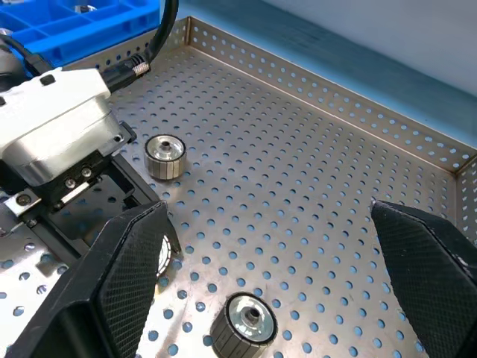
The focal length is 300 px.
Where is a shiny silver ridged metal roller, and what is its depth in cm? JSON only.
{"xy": [244, 330], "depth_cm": 17.4}
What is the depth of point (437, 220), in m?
0.075
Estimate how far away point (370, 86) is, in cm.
44.7
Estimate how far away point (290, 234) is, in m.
0.258
